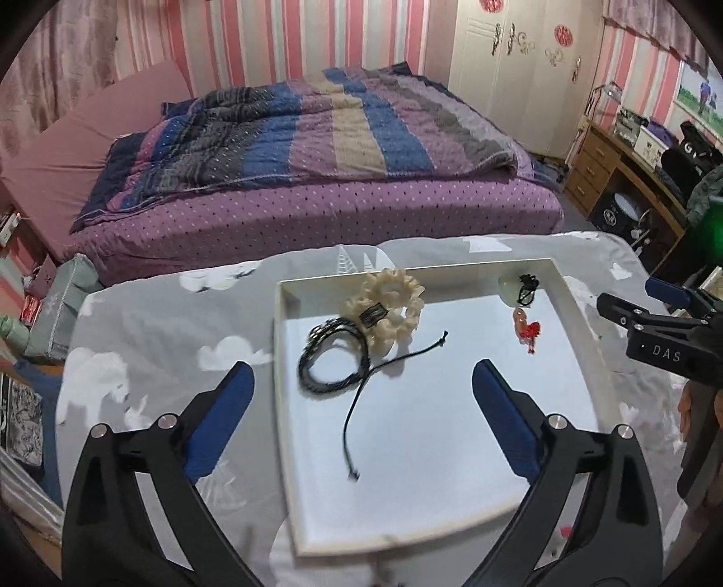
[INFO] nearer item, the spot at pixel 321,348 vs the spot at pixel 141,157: The spot at pixel 321,348
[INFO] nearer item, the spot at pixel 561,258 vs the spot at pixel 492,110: The spot at pixel 561,258
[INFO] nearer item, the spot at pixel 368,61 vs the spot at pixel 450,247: The spot at pixel 450,247
